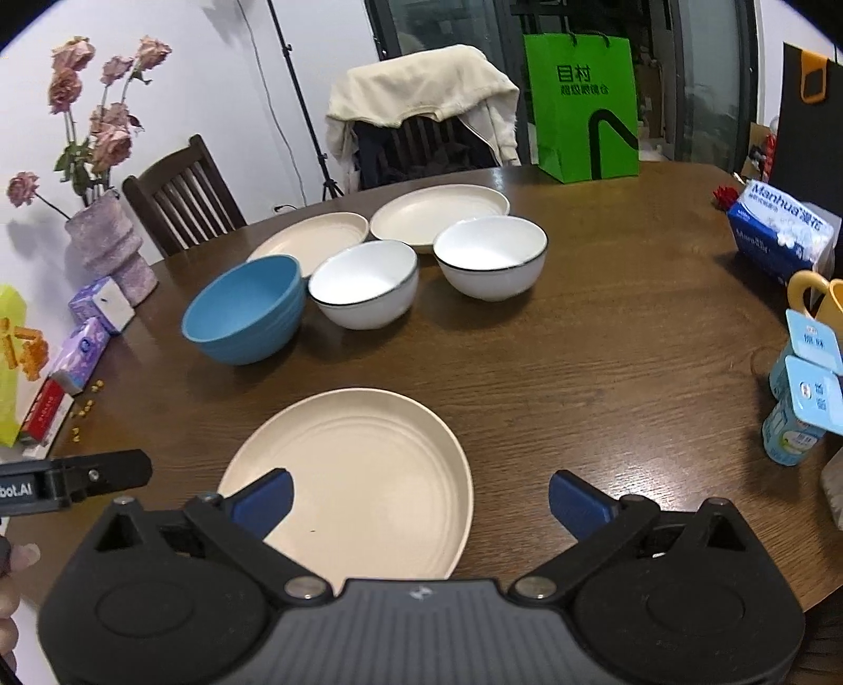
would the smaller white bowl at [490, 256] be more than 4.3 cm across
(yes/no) yes
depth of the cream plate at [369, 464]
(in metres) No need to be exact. roughly 0.30 m
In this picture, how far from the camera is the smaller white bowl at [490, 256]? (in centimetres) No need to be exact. roughly 43 cm
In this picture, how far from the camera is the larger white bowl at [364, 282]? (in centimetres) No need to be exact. roughly 44 cm
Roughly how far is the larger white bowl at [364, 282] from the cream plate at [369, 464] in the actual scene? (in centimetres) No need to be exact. roughly 23 cm
